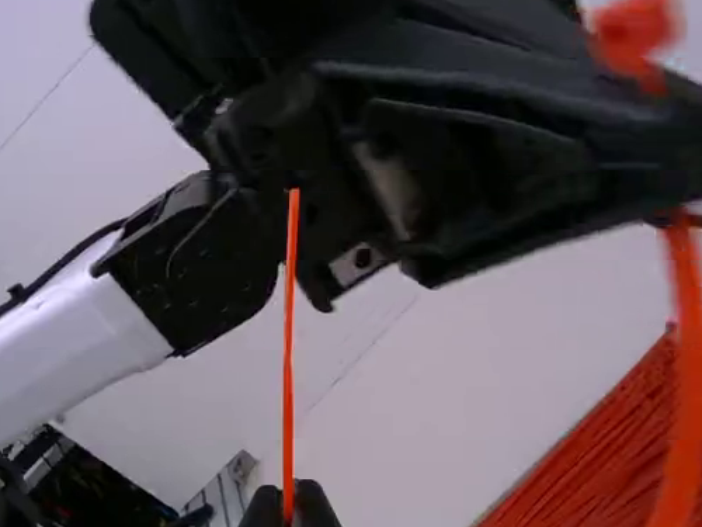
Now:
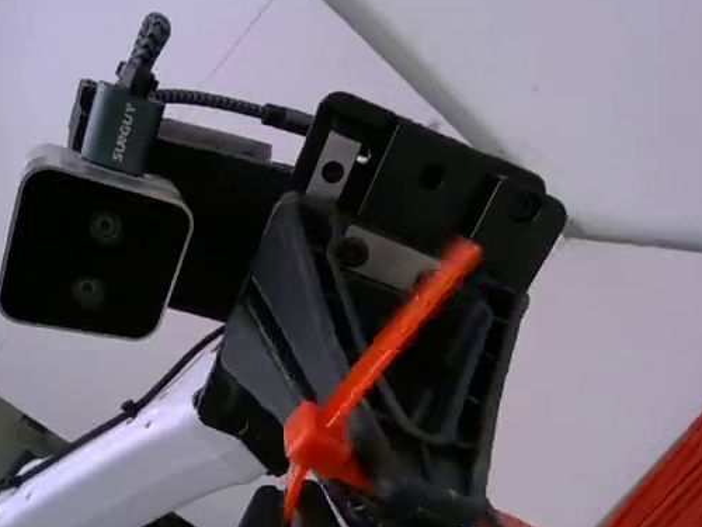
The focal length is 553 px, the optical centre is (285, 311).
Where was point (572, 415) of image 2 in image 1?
[503, 371]
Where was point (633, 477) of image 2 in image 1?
[557, 433]
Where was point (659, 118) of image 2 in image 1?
hidden
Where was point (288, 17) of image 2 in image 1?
out of view
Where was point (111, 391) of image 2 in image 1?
hidden
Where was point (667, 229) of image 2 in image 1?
hidden
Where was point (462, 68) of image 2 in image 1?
out of view
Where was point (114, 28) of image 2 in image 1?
out of view
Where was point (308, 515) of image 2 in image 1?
on the gripper
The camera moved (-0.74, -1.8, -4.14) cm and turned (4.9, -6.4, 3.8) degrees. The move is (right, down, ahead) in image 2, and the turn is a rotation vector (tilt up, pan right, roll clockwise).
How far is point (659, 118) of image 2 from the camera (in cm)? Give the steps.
In image 1: hidden, so can't triangulate
Depth by eye ≈ 56.8 cm
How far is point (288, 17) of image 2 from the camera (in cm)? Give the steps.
In image 1: out of view, so can't triangulate
Depth by eye ≈ 78.8 cm
